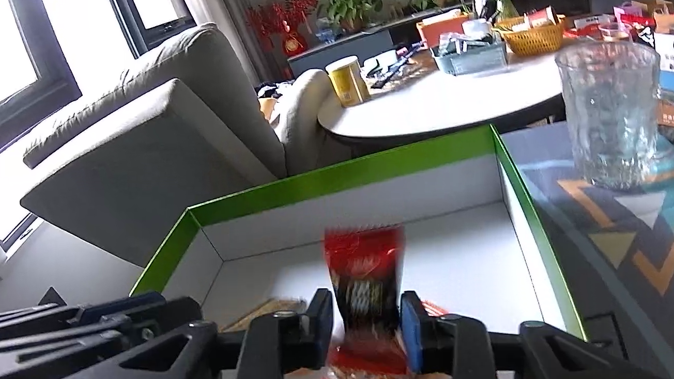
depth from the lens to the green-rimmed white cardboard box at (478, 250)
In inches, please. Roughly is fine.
10 inches
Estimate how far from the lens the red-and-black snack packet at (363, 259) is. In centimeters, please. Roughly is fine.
14 centimeters
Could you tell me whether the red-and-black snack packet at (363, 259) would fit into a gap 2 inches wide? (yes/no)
yes
